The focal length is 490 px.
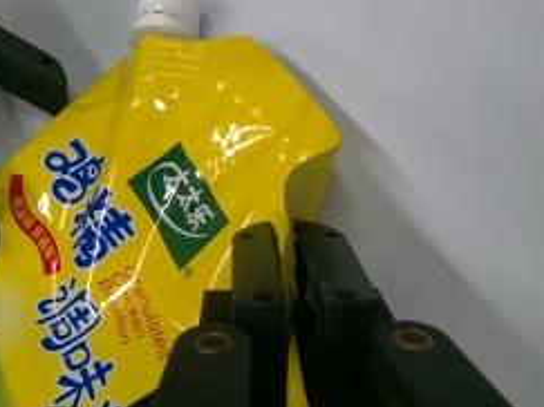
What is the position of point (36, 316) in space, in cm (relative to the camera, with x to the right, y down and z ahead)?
(-5.5, 2.7, 11.0)

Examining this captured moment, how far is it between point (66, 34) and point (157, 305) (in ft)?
0.44

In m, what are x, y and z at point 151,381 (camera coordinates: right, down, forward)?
(-0.024, 0.035, 0.094)

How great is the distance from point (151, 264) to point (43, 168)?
0.173 ft

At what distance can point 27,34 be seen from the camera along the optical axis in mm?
197

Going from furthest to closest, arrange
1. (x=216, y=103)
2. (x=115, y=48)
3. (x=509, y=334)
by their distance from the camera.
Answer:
(x=115, y=48)
(x=216, y=103)
(x=509, y=334)

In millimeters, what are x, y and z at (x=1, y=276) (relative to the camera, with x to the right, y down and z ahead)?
(-77, 21, 132)

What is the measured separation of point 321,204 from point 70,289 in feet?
0.20

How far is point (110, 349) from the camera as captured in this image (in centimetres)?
9.8

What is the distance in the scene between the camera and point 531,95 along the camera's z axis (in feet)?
0.36

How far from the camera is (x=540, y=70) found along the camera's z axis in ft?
0.36

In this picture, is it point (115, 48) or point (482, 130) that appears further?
point (115, 48)

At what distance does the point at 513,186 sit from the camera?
104 millimetres

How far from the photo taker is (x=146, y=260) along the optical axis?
10.4cm

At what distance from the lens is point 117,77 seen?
5.35 inches

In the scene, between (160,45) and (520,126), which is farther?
(160,45)

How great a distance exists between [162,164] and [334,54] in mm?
56

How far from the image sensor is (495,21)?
11.8 cm

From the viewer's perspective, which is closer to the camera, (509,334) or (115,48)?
(509,334)

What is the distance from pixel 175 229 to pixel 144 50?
2.13 inches

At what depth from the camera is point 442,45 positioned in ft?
0.40

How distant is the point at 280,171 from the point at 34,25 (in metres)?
0.15

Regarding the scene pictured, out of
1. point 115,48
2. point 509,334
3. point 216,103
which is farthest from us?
point 115,48
